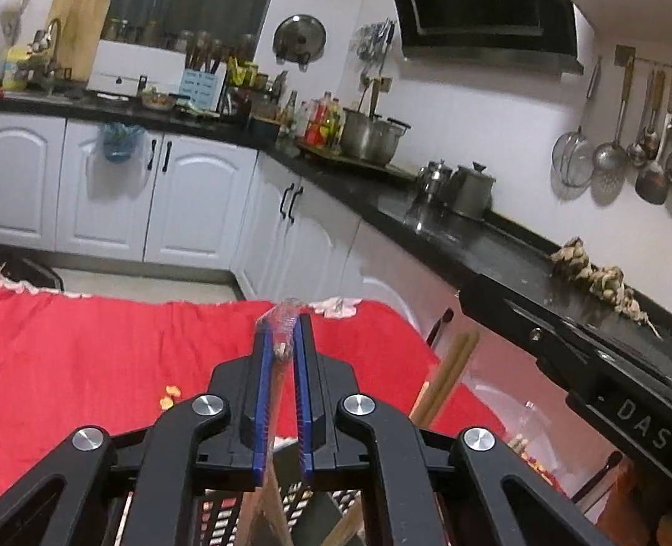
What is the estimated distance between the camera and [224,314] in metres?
0.546

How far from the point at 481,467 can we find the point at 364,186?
1.043 meters

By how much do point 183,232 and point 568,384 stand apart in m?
1.659

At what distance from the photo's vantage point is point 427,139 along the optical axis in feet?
4.918

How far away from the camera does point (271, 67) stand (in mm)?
1894

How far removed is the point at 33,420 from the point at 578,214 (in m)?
1.248

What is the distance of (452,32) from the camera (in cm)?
121.2

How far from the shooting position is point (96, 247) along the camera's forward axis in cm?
142.5

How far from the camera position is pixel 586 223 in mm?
934

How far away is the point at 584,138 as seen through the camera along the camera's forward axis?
0.894 m

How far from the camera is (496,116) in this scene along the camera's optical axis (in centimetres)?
120.2

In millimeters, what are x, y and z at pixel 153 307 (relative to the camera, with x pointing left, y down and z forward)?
(255, 53, 500)

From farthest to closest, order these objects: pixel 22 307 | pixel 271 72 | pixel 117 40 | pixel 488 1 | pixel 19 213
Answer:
pixel 271 72 → pixel 117 40 → pixel 19 213 → pixel 488 1 → pixel 22 307

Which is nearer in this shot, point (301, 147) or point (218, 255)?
point (301, 147)

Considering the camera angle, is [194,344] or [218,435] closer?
[218,435]

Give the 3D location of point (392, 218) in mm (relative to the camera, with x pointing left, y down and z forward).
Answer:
(-121, -114, 804)

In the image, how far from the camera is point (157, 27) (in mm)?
1571

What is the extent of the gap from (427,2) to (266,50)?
992 mm

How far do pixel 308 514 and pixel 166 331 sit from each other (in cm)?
31.9

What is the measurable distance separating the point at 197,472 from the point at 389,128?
54.50 inches

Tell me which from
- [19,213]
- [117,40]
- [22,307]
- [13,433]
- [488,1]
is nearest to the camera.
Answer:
[13,433]

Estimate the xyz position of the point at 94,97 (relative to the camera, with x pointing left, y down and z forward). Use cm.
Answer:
(112.5, -82.5, 141.7)

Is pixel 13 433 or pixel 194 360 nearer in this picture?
pixel 13 433
